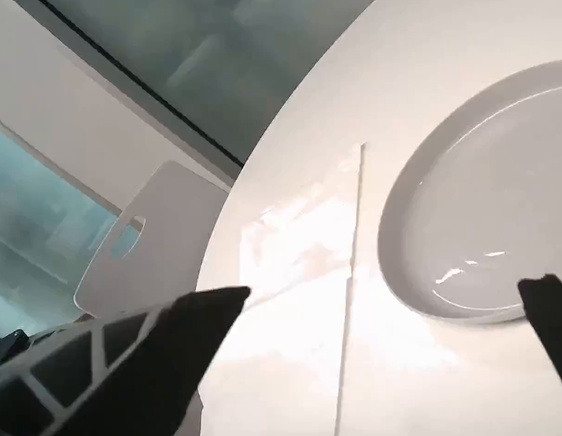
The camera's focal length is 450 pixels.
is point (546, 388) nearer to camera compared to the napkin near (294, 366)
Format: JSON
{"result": true}
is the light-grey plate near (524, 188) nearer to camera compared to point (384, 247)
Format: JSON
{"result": true}
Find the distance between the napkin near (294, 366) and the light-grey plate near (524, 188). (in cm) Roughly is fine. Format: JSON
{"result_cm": 20}
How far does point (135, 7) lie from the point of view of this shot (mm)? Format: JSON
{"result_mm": 1158}
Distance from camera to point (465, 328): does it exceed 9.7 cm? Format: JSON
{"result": true}
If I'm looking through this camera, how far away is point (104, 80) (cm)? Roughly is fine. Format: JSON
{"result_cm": 126}
